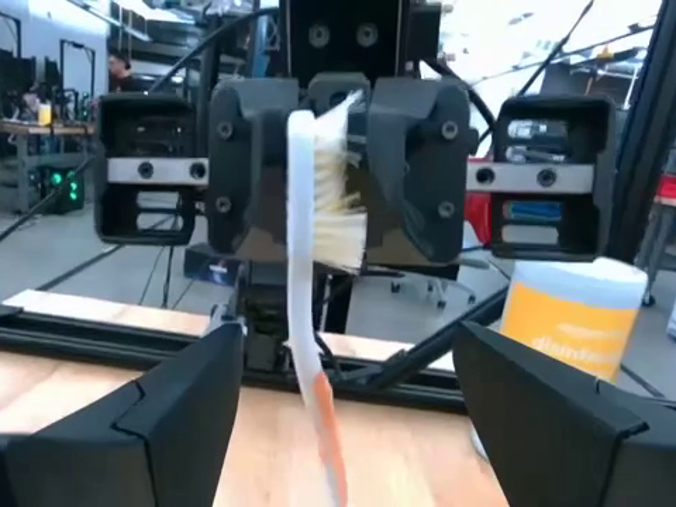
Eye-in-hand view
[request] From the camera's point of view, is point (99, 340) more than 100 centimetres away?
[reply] No.
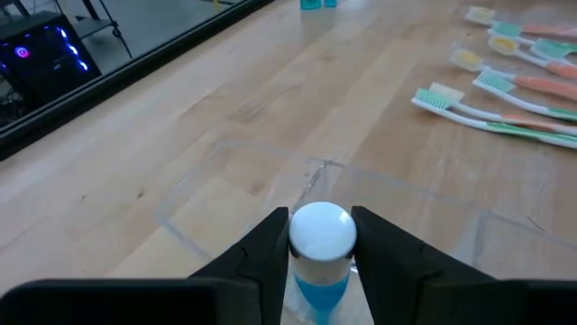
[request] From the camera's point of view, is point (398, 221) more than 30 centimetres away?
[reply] No.
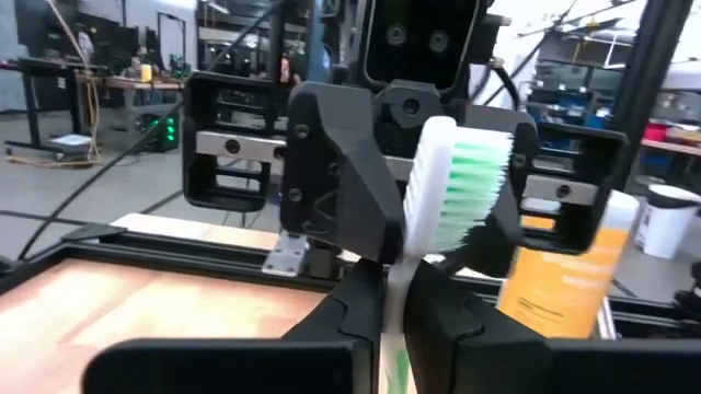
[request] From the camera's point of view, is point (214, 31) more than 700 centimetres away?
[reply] No.
